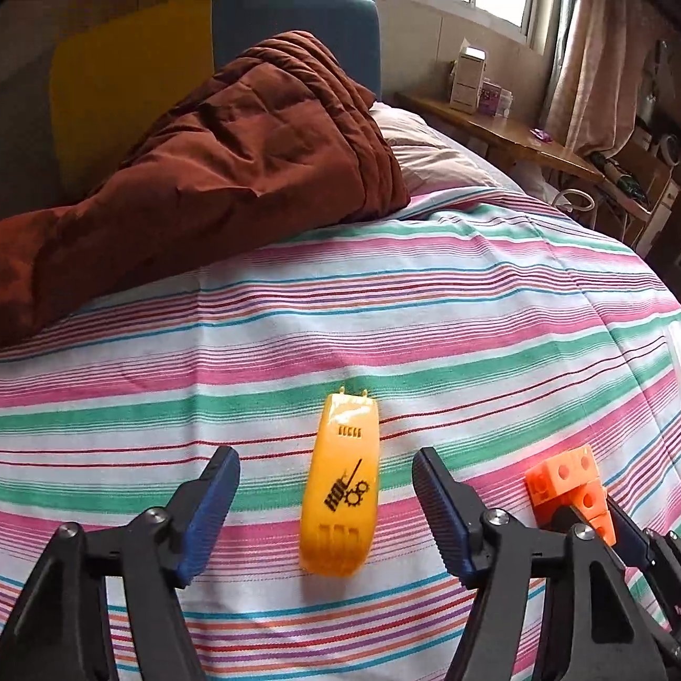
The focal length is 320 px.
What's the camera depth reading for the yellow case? 3.9 in
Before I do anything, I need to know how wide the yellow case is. 0.9 in
